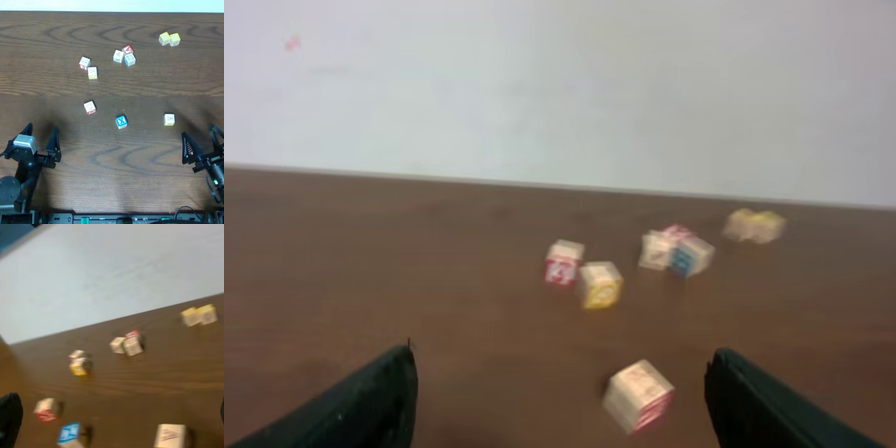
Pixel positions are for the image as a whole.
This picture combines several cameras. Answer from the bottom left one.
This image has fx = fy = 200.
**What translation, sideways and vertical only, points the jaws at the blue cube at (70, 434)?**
Shift it 7.1 cm to the left and 18.9 cm down.

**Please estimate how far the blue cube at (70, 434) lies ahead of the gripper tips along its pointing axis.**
Still 13.9 cm.

